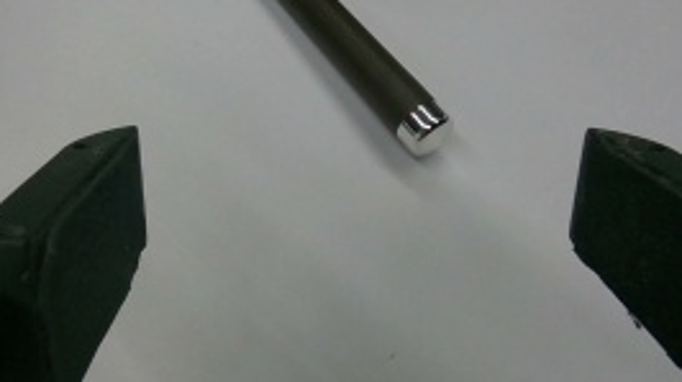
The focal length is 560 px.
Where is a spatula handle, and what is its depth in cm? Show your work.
Location: (390, 91)
Opposite edges: (341, 70), (375, 38)
Size in pixels = √((375 - 341)² + (70 - 38)²) = 47 px
Real size ≈ 1.7 cm
Depth = focal length × real size / size in pixels = 560 × 1.7 / 47 = 20.3 cm
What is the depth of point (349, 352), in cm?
16.6
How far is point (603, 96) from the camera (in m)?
0.221
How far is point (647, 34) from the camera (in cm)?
24.0
